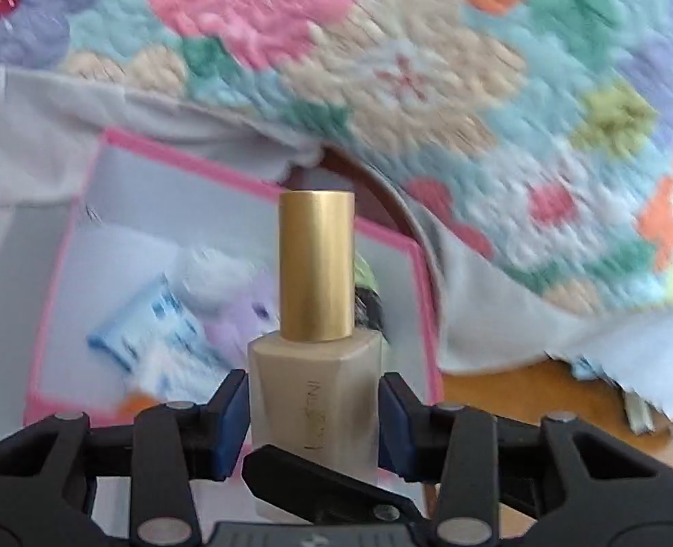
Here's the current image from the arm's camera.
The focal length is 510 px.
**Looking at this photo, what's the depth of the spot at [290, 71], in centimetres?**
It's 36cm away.

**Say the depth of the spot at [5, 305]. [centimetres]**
33cm.

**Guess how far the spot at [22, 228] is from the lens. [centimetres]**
36cm or so.

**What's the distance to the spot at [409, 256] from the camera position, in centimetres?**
It's roughly 46cm from the lens.

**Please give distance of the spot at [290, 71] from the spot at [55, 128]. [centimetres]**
My estimate is 19cm.

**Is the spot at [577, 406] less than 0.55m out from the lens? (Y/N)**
N

